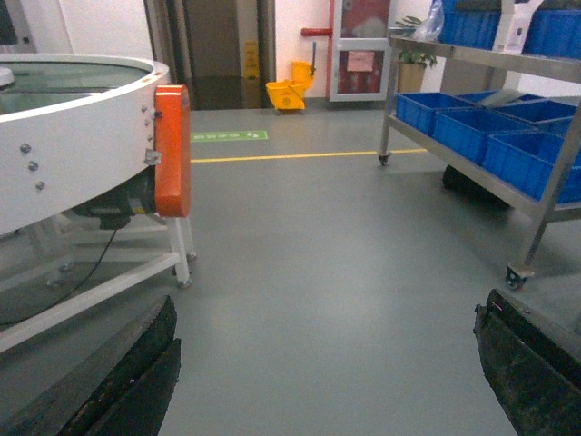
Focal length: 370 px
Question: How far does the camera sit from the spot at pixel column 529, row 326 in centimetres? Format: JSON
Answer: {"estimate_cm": 9.2}

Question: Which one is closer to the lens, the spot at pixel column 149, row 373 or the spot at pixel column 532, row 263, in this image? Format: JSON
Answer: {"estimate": "spot at pixel column 149, row 373"}

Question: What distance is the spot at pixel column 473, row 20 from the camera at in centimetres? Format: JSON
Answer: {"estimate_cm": 191.5}

